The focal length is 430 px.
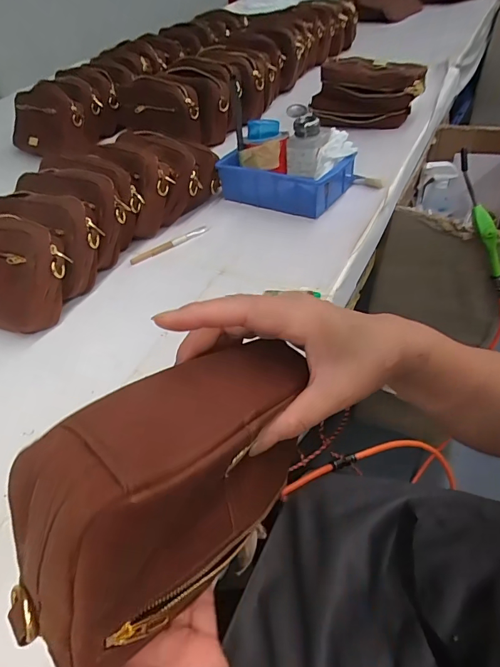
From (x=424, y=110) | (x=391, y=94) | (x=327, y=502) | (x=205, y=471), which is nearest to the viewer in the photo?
(x=205, y=471)

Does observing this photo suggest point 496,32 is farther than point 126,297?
Yes

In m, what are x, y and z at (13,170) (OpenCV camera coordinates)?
(-0.585, -0.403, 1.054)

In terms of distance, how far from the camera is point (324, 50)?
1305 millimetres

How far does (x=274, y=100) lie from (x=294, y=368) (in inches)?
45.67

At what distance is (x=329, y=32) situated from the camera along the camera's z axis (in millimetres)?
1238

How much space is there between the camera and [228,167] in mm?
690

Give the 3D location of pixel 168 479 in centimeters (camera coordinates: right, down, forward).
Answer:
(-3.3, 6.0, 17.5)

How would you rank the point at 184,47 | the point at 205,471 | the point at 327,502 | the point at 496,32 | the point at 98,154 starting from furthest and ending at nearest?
the point at 496,32 → the point at 184,47 → the point at 98,154 → the point at 327,502 → the point at 205,471

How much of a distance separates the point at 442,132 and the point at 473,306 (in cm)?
47.0

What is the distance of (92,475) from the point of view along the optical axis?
16.0 centimetres

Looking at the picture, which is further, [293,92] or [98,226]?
[293,92]

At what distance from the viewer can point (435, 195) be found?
1050 mm

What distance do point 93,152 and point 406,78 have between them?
2.037 feet

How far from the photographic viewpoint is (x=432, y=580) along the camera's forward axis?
41.7cm

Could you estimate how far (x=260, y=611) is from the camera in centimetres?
47.3

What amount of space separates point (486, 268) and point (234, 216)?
45.2cm

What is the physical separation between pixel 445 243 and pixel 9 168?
40.08 inches

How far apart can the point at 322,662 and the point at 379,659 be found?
0.07 meters

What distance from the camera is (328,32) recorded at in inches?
48.88

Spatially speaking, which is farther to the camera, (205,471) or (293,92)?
(293,92)

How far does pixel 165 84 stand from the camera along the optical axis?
85.2 centimetres

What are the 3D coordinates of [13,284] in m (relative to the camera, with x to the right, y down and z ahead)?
(-0.286, -0.059, 0.517)
